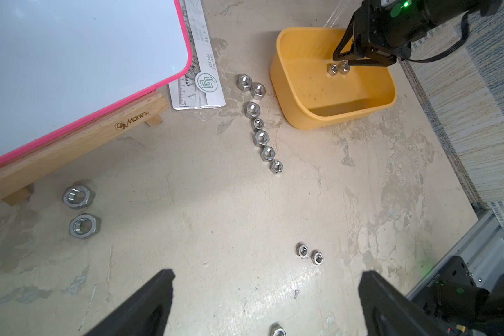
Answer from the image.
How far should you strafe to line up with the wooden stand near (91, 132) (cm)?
left by 17.7

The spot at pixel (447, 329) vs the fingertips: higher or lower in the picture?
lower

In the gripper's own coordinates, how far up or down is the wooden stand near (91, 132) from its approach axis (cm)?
up by 3.2

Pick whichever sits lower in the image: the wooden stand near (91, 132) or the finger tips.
the finger tips

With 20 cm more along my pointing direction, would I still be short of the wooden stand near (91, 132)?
nope

